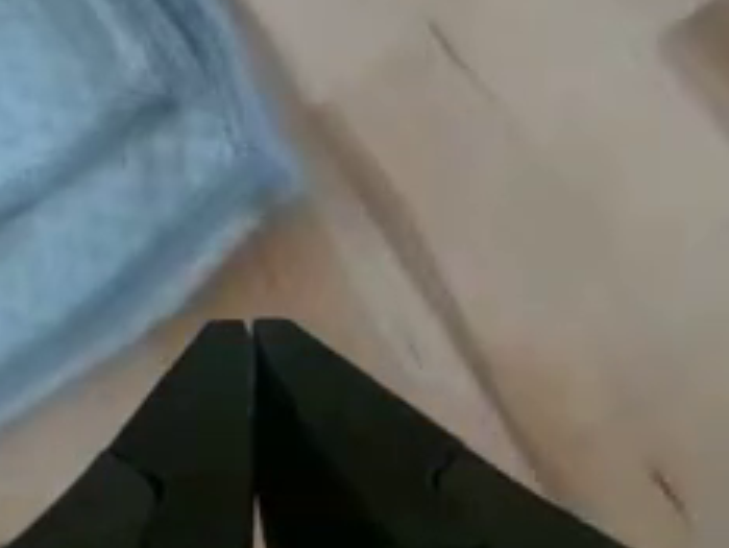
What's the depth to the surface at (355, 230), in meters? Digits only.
0.161
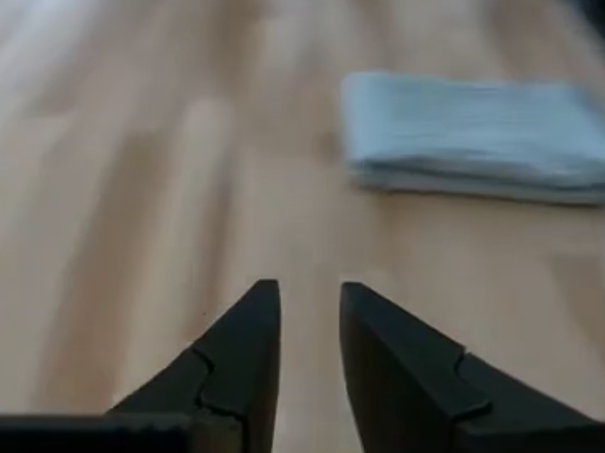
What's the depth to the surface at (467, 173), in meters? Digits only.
0.346
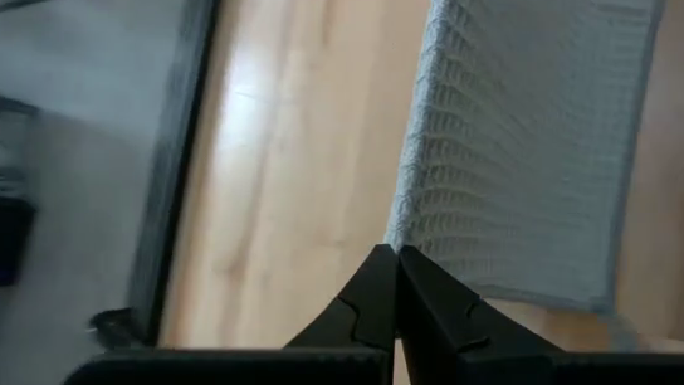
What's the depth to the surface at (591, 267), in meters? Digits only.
0.211
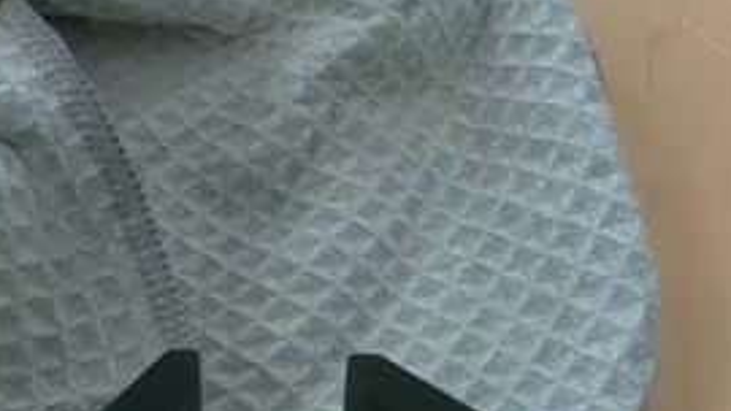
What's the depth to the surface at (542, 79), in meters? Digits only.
0.213
